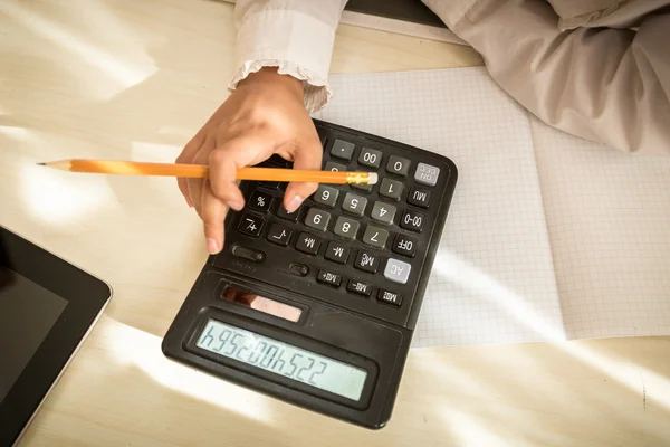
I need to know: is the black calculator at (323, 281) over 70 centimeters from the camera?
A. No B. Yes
A. No
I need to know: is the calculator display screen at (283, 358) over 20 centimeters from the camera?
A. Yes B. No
A. Yes
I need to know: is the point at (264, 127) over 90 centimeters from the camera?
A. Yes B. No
B. No
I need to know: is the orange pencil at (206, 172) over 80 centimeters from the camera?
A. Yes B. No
B. No
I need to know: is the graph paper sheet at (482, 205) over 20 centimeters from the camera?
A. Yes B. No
A. Yes
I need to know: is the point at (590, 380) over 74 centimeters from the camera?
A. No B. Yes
A. No
